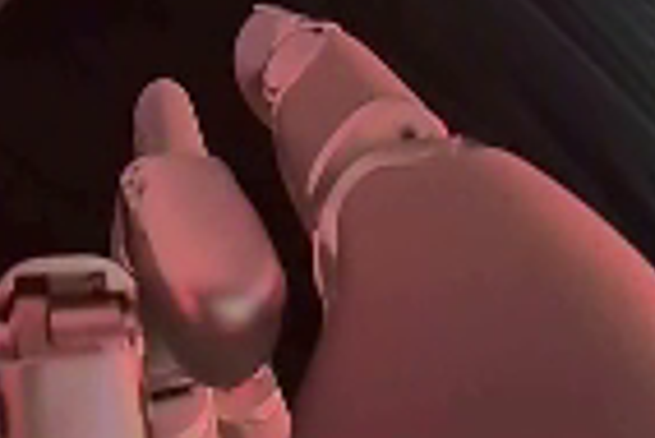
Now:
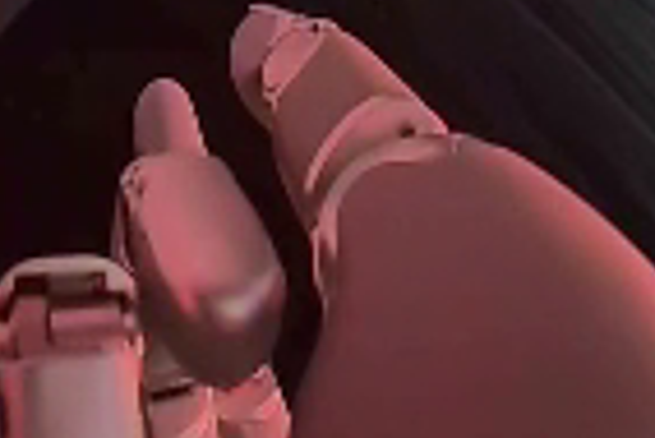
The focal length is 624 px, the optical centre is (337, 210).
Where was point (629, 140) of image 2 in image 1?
[626, 128]
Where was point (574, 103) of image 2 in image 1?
[571, 90]
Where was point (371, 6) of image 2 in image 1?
out of view
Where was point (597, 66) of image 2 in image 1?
[595, 54]
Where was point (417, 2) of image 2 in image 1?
out of view
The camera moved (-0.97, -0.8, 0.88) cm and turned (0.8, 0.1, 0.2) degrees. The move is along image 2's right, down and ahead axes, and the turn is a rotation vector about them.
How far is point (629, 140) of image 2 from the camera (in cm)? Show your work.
In image 1: (626, 128)
Lens distortion: too large to triangulate
Depth by eye ≈ 147.8 cm
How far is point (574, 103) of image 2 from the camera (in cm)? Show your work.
In image 1: (571, 90)
Lens distortion: too large to triangulate
Depth by eye ≈ 140.7 cm
